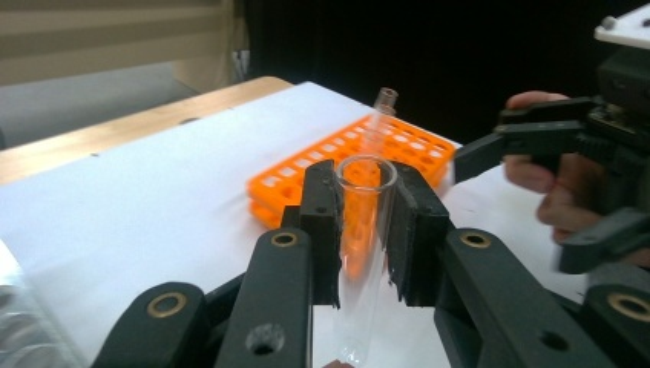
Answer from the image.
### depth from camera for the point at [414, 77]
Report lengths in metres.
roughly 1.135m

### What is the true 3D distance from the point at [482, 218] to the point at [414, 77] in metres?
roughly 0.864m

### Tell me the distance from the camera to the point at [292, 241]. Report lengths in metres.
roughly 0.074m

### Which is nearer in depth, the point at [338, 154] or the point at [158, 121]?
the point at [338, 154]

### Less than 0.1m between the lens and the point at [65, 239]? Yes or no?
no

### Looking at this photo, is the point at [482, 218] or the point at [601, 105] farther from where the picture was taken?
the point at [482, 218]

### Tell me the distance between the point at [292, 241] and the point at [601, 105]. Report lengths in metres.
roughly 0.248m

